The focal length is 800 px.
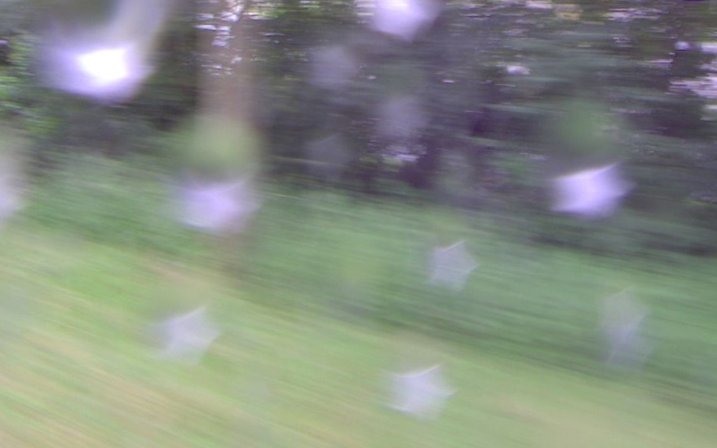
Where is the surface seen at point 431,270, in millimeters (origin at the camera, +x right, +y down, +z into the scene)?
(607, 361, 6627)

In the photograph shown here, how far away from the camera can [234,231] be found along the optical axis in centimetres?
751

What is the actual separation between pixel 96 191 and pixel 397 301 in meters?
5.18

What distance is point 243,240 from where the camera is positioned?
757cm

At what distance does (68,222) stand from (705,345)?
740cm

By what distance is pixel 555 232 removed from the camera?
931cm

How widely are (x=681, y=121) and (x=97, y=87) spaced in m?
11.2

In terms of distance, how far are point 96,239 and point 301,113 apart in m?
4.62

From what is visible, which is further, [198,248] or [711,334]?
[198,248]

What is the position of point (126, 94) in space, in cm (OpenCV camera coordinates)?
(-444, -244, 1622)

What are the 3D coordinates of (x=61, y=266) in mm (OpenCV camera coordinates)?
(-2399, 325, 7004)

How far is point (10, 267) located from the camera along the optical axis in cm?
694

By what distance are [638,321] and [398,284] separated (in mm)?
2158

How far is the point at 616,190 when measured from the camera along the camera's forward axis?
985 cm

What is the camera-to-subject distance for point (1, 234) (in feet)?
28.7

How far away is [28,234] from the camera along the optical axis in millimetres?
9398

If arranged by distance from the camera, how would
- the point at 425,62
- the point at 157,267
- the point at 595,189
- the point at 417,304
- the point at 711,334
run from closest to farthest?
1. the point at 711,334
2. the point at 417,304
3. the point at 157,267
4. the point at 595,189
5. the point at 425,62

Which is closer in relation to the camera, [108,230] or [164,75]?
[108,230]

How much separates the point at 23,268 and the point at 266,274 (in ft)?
6.39

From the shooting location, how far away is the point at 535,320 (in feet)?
21.0

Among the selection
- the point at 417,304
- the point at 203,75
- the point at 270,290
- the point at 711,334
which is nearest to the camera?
the point at 711,334

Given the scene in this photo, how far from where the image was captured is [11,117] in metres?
17.3

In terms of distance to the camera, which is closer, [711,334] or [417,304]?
[711,334]
